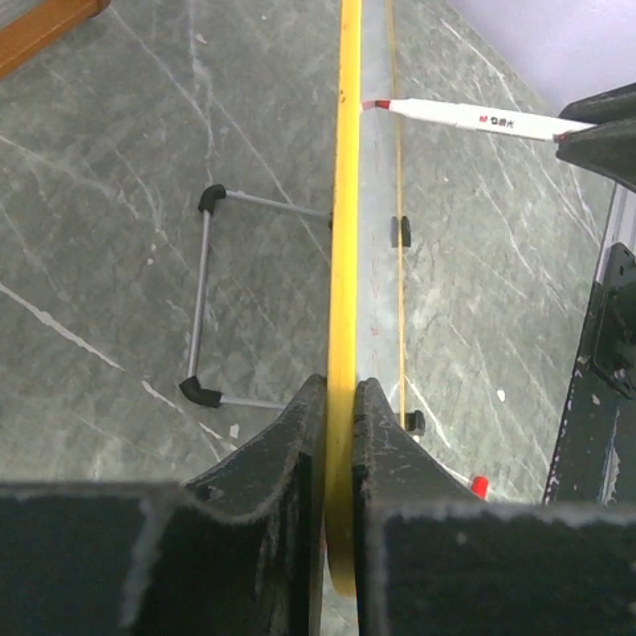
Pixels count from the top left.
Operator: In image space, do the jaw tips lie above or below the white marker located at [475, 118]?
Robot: below
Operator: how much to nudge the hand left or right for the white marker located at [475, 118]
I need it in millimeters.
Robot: 49 millimeters right
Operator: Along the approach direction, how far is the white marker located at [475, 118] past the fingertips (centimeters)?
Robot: 13.5 centimeters
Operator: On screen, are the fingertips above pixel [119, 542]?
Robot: yes
